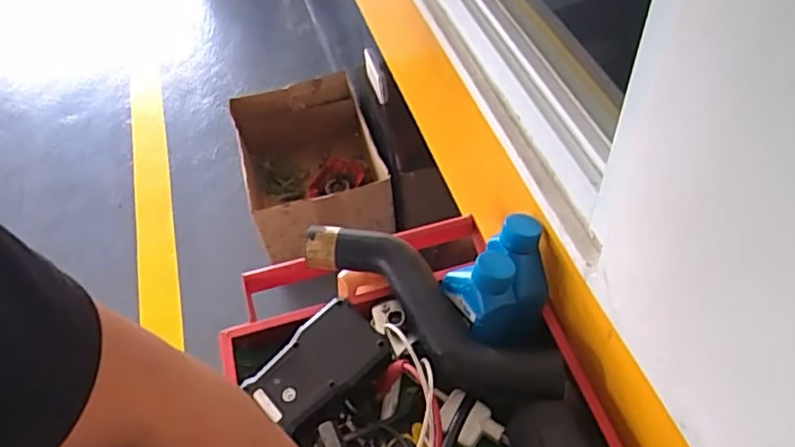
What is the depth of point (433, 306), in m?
0.60
